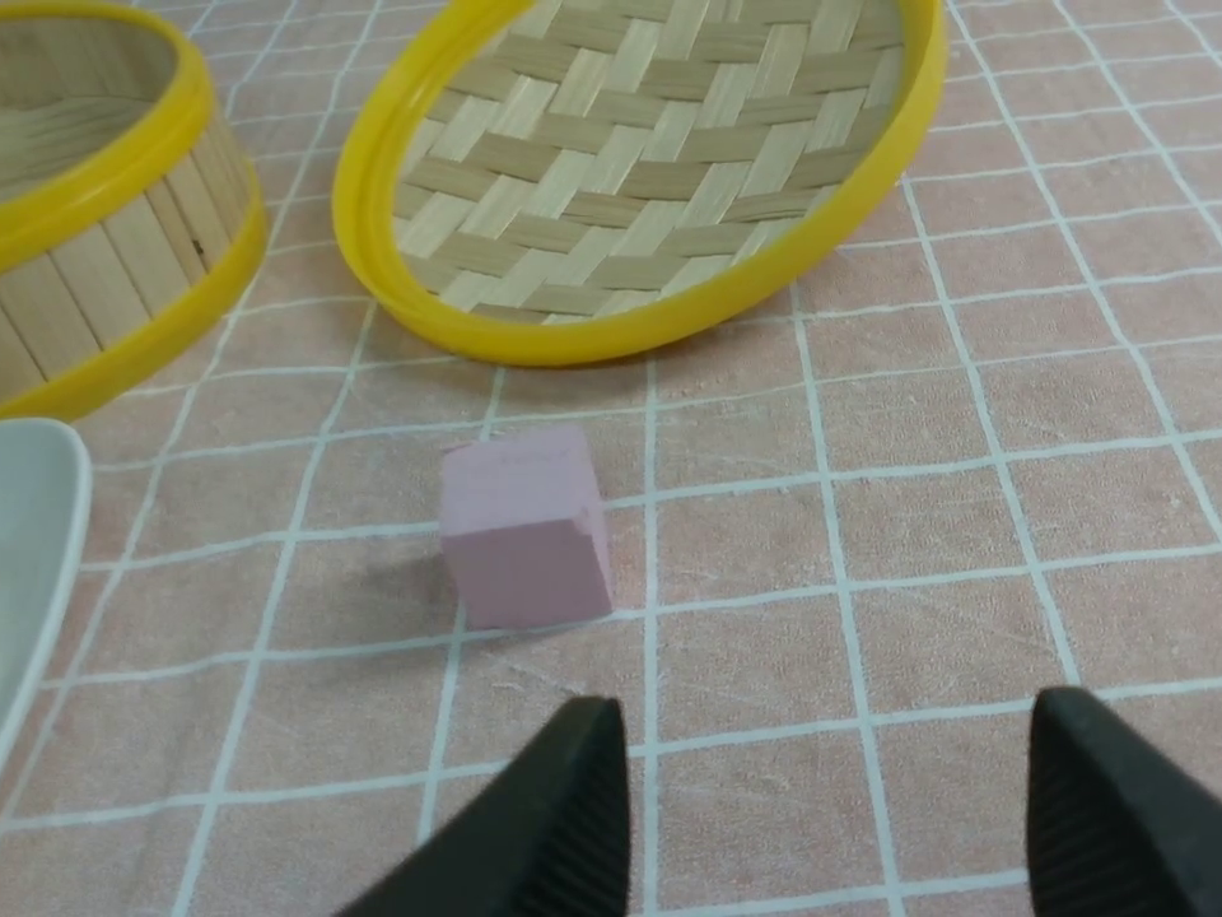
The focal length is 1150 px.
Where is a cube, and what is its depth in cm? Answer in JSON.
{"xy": [526, 527], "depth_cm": 26.8}
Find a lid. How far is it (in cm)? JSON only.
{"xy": [651, 140], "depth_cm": 42.9}
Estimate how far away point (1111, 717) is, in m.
0.10
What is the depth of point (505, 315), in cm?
38.1
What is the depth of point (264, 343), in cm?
39.1
